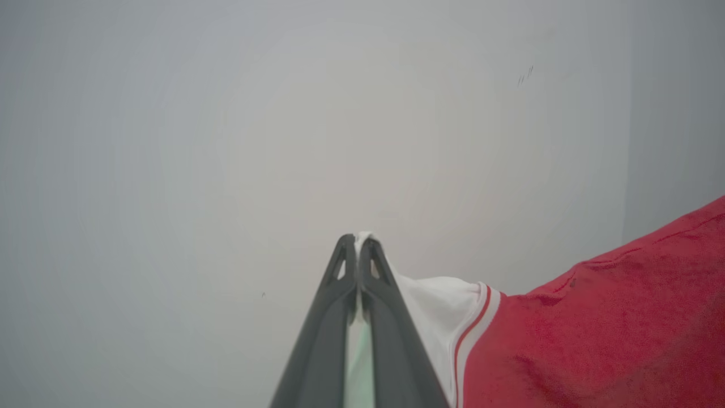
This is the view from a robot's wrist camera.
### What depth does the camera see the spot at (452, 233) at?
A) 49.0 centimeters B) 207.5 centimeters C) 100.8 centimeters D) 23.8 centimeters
A)

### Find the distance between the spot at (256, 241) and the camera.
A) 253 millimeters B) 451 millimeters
B)

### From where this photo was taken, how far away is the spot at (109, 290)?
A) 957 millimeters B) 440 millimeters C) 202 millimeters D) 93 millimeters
B)

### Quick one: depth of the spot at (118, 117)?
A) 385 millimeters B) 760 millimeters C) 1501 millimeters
A)

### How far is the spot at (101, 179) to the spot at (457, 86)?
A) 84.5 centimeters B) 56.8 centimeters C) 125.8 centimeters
B)

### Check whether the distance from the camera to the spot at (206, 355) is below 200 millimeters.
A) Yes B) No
B)

